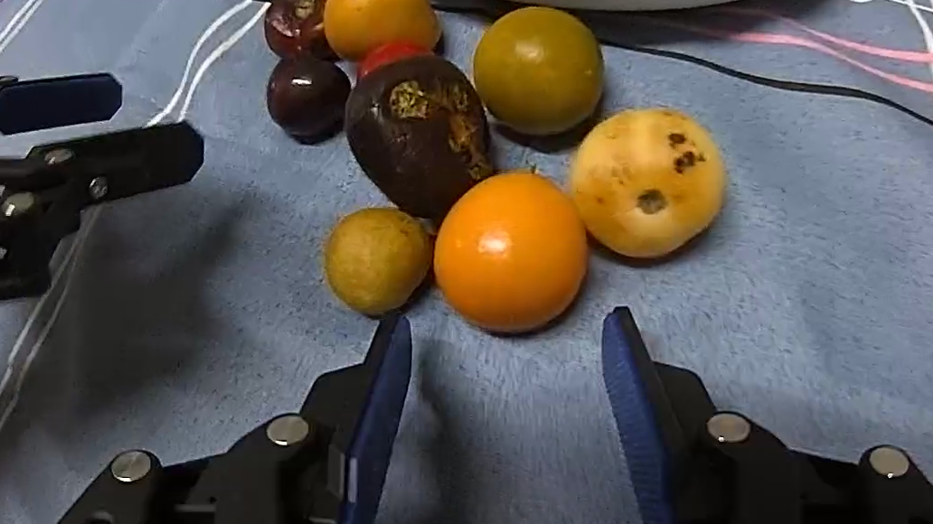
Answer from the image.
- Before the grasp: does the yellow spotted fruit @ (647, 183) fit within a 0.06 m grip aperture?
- yep
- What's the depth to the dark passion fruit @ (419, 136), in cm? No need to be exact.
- The depth is 13 cm.
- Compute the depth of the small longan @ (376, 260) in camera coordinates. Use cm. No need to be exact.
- Roughly 13 cm from the viewpoint.
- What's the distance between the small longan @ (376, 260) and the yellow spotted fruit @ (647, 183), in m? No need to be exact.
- That's roughly 0.07 m.
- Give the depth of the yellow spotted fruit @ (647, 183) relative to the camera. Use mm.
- Maybe 122 mm.
